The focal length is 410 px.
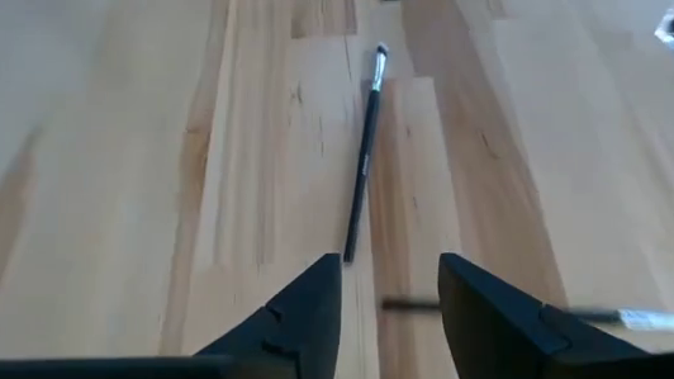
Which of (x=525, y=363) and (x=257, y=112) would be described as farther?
(x=257, y=112)

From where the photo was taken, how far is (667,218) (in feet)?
0.64

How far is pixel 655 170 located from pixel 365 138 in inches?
6.12

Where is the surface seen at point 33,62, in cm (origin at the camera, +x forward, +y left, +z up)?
(27.8, 19.9, 8.3)

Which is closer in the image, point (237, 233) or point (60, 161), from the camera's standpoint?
point (237, 233)

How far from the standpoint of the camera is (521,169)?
0.21 metres

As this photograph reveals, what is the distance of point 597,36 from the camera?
256 mm

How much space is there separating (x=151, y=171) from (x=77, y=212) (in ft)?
0.14

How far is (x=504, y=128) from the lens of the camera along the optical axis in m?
0.23

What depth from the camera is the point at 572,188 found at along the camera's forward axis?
207 millimetres

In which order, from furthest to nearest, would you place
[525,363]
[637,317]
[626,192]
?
[626,192] → [637,317] → [525,363]

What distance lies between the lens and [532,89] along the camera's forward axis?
0.786ft

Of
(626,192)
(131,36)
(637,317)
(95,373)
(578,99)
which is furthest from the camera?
(131,36)

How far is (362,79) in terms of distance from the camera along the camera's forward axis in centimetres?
25.3

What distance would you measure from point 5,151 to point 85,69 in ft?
0.23

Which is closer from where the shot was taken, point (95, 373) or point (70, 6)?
point (95, 373)

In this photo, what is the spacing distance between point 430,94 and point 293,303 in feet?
0.64

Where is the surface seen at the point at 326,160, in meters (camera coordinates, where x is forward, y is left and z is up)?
(0.226, 0.005, 0.016)

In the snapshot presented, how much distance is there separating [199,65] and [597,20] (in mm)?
262

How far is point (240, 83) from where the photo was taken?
0.26 metres

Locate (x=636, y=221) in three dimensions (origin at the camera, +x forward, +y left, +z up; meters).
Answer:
(0.196, -0.149, -0.016)

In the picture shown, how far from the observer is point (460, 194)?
8.27 inches

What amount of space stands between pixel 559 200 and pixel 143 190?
21.8 cm
